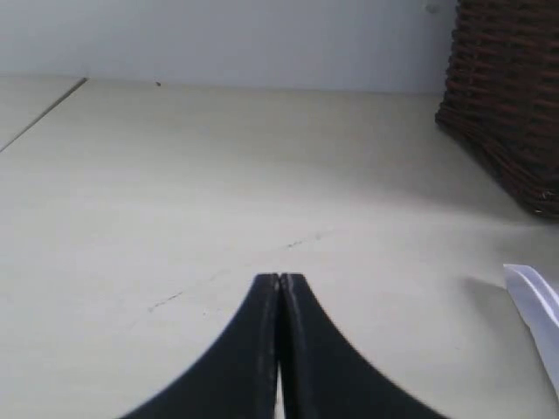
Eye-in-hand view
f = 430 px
Q: Tell me whether the jaws would still fall short of the shirt located at (534,292) once pushed 8 centimeters along their axis. Write 1 for yes and 0 for no.
A: 1
Q: For alignment with the shirt located at (534,292), is a rightward move of the end effector required? Write 1 for yes and 0 for no.
A: 1
Q: Forward distance along the approach axis, fingertips to the basket located at (511,95)?
A: roughly 33.0 centimeters
Q: Do I correct left or right to get aligned with the basket located at (511,95)?
A: right
